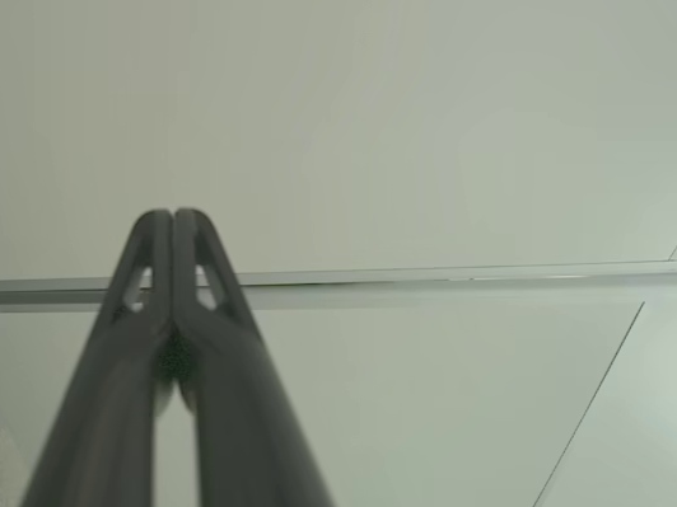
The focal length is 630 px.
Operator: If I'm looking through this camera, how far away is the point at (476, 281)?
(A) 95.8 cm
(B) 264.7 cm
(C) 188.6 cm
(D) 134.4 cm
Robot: A
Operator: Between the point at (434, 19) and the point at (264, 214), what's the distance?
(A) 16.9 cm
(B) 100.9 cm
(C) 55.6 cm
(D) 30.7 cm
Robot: D
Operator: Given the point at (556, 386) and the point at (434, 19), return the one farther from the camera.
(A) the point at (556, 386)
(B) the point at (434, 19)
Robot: A
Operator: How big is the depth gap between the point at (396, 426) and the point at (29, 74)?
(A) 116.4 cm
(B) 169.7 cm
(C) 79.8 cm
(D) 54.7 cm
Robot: D
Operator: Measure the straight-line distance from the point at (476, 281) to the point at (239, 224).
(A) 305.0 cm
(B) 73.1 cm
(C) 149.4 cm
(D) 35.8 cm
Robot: D
